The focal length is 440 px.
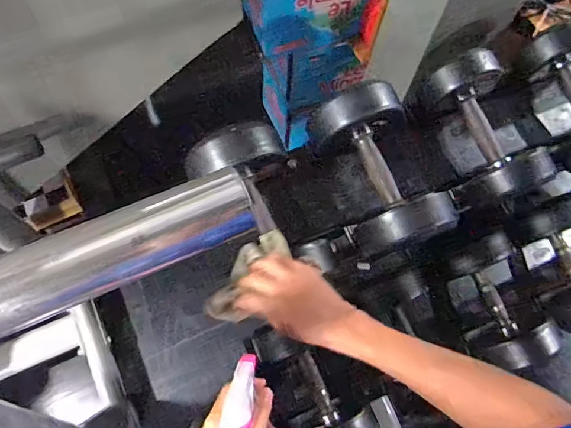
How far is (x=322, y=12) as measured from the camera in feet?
4.043

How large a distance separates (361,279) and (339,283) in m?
0.046

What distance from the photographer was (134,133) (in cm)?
158.2

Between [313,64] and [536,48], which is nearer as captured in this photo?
[536,48]

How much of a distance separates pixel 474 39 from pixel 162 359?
138.4 cm

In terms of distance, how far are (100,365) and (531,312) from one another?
1.197 metres

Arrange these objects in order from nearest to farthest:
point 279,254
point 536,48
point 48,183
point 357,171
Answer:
point 279,254, point 357,171, point 536,48, point 48,183

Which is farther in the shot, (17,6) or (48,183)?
(48,183)

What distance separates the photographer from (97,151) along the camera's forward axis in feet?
4.982

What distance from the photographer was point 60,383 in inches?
58.38

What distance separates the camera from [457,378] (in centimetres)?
46.7

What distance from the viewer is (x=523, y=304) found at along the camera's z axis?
108.4 cm

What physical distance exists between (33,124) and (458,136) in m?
0.850

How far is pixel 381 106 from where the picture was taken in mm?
695

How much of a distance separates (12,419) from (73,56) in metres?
0.661

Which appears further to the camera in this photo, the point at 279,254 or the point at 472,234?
the point at 472,234

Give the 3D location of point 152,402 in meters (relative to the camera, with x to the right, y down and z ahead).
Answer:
(-0.436, 0.617, 1.443)

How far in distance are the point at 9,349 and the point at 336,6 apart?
54.02 inches

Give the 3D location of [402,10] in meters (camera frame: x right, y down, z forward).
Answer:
(0.279, -0.485, 1.052)

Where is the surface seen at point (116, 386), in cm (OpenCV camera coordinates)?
(-50.2, 51.5, 131.1)

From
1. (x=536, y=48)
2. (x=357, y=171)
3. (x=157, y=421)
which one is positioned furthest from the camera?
(x=157, y=421)

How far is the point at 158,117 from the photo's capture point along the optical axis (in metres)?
1.593

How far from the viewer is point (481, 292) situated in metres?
0.965
